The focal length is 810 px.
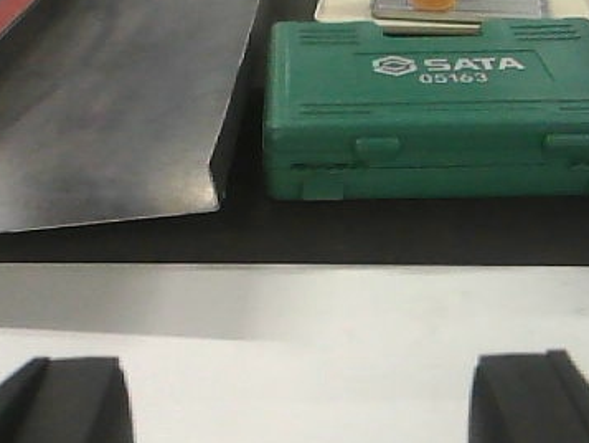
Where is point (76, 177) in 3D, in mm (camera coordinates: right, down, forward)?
(-186, -37, 694)

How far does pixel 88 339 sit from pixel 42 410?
1.761ft

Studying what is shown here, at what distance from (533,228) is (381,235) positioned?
0.130 m

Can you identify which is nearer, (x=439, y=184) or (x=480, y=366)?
(x=480, y=366)

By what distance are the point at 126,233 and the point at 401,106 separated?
264 mm

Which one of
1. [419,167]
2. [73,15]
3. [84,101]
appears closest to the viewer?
[419,167]

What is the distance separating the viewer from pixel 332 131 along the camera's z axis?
0.675m

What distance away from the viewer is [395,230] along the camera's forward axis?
70.3 cm

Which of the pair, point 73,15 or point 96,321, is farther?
point 73,15

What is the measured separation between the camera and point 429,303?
65.4 cm

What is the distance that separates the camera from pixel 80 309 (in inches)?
25.72

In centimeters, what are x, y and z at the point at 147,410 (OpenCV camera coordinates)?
(-10.0, 12.9, 56.1)

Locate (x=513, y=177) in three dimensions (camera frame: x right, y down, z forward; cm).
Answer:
(18.7, -3.8, 69.4)

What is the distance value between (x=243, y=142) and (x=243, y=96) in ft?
0.153

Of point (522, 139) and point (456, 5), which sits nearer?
point (522, 139)

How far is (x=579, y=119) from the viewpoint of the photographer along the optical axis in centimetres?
67.1

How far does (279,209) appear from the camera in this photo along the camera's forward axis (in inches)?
28.09

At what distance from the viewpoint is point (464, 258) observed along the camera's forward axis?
0.696 meters

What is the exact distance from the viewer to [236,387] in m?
0.578

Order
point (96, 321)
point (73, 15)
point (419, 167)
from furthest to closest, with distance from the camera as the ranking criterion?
point (73, 15)
point (419, 167)
point (96, 321)

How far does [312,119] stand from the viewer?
683 millimetres

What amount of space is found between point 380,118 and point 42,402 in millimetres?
596

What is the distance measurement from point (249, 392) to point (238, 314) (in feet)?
0.281
